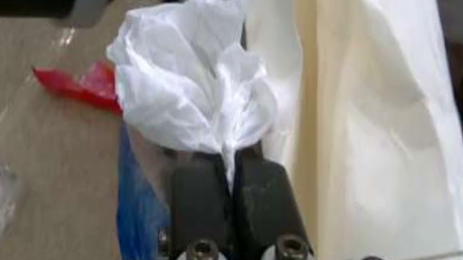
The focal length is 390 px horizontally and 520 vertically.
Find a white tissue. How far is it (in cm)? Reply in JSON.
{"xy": [194, 91], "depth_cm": 13.3}
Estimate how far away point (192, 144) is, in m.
0.13
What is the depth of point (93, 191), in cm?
60.7
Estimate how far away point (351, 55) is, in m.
0.16
